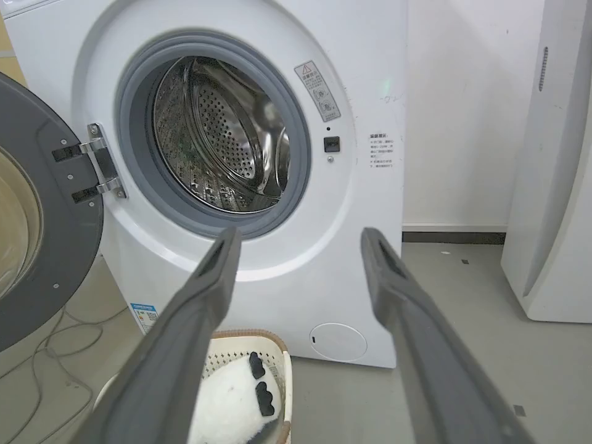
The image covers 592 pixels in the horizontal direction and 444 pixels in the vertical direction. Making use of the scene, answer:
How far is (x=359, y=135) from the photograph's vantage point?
0.400 metres

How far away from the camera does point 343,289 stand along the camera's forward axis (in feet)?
1.749

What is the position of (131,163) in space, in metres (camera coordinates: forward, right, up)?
(0.538, -0.295, 0.105)

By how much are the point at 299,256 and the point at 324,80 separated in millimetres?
289

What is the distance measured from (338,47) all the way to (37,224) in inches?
20.34

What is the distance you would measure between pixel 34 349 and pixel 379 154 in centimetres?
104.5

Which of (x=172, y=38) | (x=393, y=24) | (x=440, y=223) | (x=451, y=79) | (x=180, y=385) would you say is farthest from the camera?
(x=440, y=223)

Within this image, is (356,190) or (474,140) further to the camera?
(474,140)

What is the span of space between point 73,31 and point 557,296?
1008 millimetres

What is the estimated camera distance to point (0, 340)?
1.551 ft

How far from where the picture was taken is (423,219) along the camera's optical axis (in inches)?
38.14

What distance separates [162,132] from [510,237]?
0.856m

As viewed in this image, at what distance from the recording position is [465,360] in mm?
65

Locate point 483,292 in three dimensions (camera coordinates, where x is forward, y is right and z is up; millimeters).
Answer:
(787, 492, -185)

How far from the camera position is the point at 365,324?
22.15 inches

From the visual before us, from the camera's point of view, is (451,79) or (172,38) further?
(451,79)

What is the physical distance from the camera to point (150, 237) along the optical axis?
0.607 meters

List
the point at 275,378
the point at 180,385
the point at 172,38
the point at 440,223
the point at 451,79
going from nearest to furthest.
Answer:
the point at 180,385
the point at 172,38
the point at 275,378
the point at 451,79
the point at 440,223

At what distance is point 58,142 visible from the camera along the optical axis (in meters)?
0.470

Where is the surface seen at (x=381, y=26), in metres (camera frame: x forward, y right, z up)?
(0.337, 0.097, 0.221)

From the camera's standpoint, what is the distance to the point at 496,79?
2.426 feet

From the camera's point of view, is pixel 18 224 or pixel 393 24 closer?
pixel 393 24

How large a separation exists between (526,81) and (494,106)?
0.086 metres
